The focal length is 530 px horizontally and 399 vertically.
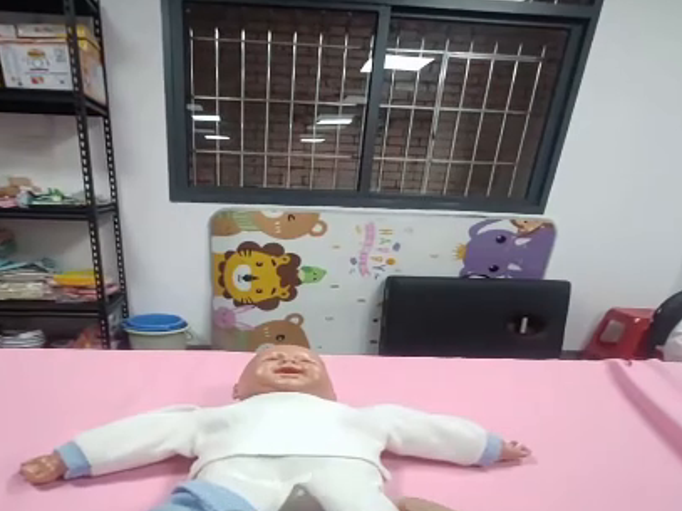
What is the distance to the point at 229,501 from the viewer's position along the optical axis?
1.009 ft

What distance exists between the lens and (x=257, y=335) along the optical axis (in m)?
2.375

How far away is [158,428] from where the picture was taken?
0.469 metres

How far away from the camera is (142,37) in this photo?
225.0 cm

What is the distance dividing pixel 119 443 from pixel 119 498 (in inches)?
2.60

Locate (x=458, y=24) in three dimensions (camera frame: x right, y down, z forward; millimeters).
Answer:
(482, -1265, 2695)

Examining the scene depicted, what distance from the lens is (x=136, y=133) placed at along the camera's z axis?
2282 millimetres

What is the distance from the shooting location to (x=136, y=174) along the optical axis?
2271 mm

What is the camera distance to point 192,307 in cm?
231.6

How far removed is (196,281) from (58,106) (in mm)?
952

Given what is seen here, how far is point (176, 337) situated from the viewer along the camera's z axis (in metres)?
2.286

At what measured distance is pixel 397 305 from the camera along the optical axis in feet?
7.980

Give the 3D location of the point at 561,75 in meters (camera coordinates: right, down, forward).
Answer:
(0.892, -0.943, 2.574)

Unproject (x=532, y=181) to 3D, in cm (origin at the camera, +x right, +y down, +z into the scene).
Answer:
(86.9, -42.2, 270.9)
